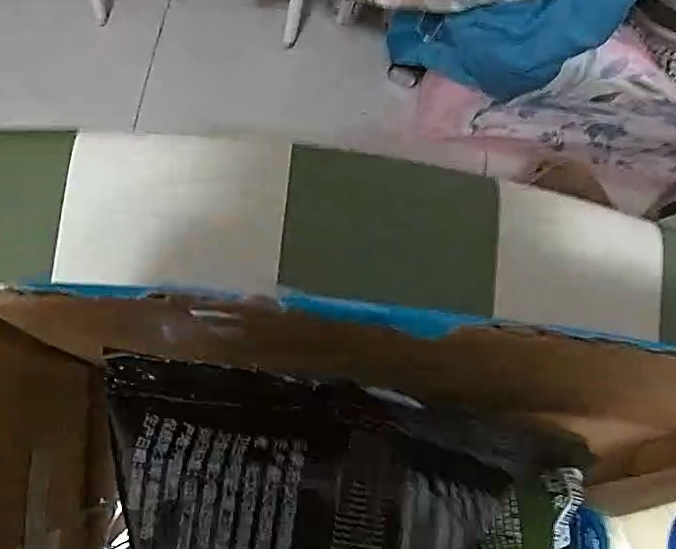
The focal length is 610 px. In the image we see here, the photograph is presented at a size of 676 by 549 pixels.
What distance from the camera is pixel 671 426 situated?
0.20 meters

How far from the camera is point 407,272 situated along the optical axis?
21.4 cm

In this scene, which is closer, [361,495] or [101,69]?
[361,495]

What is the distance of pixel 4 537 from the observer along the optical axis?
0.353ft

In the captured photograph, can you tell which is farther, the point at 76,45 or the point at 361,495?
the point at 76,45

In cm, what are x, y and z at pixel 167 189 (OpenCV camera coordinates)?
(-5.8, -3.1, 20.6)

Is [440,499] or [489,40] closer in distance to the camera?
[440,499]

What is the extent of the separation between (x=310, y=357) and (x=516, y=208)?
0.14m

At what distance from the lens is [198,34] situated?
3.247ft

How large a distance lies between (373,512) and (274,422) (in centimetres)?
2.4

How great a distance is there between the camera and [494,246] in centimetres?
22.2

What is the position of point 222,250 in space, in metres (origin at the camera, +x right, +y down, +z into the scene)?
(-0.039, -0.009, 0.204)

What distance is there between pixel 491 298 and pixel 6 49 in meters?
1.06

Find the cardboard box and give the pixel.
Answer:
(468, 357)

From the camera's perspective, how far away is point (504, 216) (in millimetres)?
225

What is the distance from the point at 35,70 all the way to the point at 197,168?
3.043ft

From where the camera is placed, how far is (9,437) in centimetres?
11.1

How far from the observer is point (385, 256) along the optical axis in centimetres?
21.3
